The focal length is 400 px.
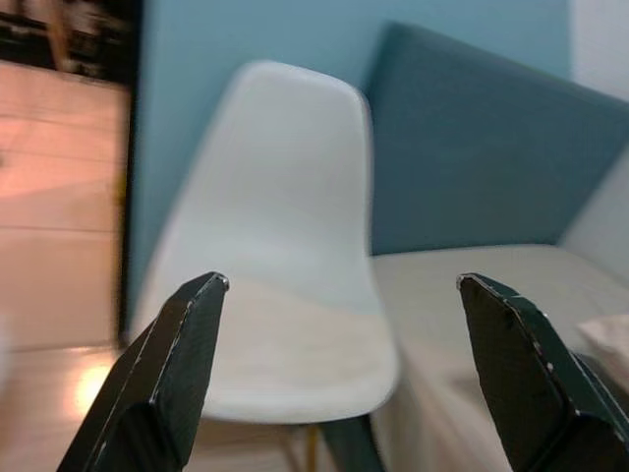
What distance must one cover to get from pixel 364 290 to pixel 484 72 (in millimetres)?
518

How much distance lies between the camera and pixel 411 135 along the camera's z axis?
2.835 feet

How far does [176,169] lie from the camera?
2.684 feet

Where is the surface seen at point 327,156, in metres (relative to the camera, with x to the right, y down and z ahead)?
(0.018, -0.160, 0.817)

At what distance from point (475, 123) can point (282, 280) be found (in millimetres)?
548

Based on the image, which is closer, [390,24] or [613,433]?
[613,433]

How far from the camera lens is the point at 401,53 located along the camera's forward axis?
2.640ft

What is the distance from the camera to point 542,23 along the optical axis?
92.3 cm

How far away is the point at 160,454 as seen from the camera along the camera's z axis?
0.07 m

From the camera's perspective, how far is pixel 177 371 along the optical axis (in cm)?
7.7

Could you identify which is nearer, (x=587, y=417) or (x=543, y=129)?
(x=587, y=417)

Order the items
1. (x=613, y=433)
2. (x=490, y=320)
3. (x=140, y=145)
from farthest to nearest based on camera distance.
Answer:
(x=140, y=145)
(x=490, y=320)
(x=613, y=433)

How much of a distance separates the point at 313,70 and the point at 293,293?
0.45 m

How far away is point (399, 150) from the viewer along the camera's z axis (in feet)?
2.87

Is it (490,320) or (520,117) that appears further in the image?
(520,117)

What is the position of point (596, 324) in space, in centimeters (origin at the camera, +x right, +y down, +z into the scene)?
(32.3, 10.3, 46.6)

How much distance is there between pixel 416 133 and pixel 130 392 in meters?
0.87

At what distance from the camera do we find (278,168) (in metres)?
0.80

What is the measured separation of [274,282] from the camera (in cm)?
78.0

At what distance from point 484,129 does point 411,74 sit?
22.6cm

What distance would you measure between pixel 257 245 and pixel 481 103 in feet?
1.86

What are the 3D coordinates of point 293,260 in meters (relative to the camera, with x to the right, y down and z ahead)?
(-0.052, 0.050, 0.826)

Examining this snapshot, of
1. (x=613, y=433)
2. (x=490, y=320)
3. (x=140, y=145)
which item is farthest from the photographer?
(x=140, y=145)
